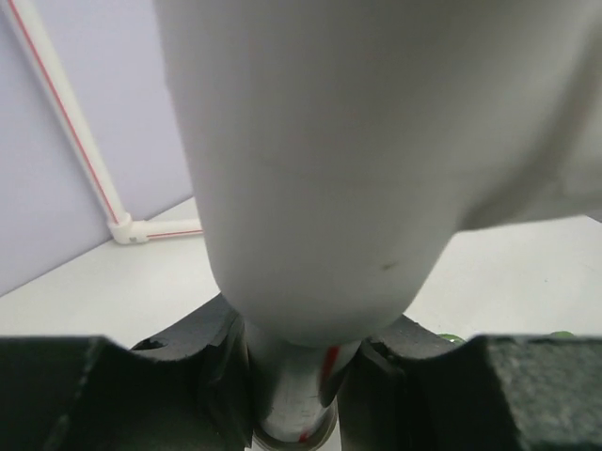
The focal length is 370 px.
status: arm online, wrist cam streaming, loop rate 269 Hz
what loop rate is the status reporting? 269 Hz
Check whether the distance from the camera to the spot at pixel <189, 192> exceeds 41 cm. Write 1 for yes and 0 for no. 1
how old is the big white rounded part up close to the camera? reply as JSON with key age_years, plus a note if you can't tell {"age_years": null, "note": "can't tell age from a photo"}
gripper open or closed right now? The black fingers look closed in around a white tubular piece.
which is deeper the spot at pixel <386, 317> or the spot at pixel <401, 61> spot at pixel <386, 317>
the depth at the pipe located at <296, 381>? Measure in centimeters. 10.3
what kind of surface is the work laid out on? It's a plain, pale, off-white surface.
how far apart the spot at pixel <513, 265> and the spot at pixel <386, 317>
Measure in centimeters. 62.0
